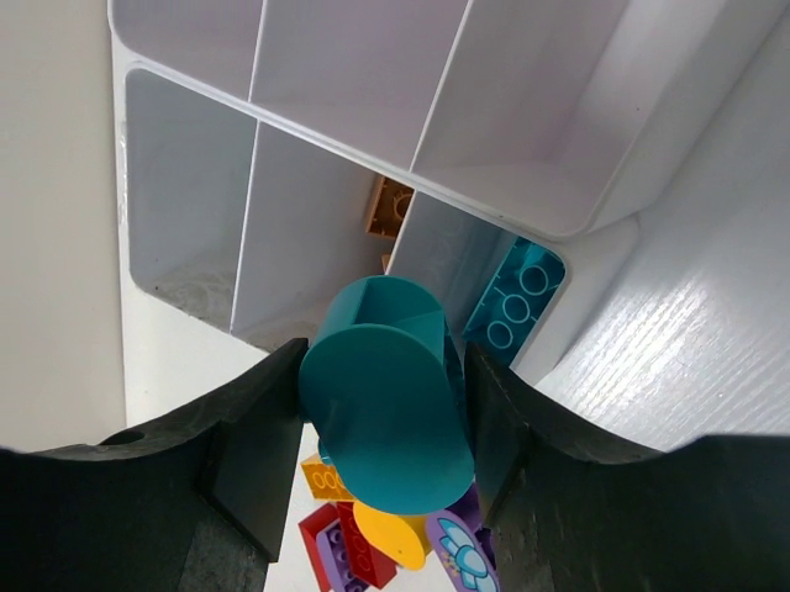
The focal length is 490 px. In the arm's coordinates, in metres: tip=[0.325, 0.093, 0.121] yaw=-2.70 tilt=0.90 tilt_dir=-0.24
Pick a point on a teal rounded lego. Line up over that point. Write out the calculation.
Teal rounded lego: pixel (379, 373)
Spot straight below the gripper: (531, 289)
Error right in the picture ≈ 0.019 m (measured parallel to the ground, though from here the point appears left of the landing spot)
Error up in the picture ≈ 0.009 m (measured parallel to the ground, though from here the point appears below the landing spot)
Picture right, in the arm's axes = (cos(yaw), sin(yaw)) = (cos(-2.70), sin(-2.70)) = (-0.904, -0.427)
Picture up, in the arm's axes = (-sin(yaw), cos(yaw)) = (0.427, -0.904)
Move = error right × picture right + error up × picture up = 0.019 × (-0.904, -0.427) + 0.009 × (0.427, -0.904) = (-0.013, -0.016) m
New position = tip + move = (0.325, 0.093) + (-0.013, -0.016) = (0.312, 0.077) m
Distance to move = √((-0.013)² + (-0.016)²) = 0.021 m
Already lined up (within 0.02 m)? 0.021 ≥ 0.02, so no
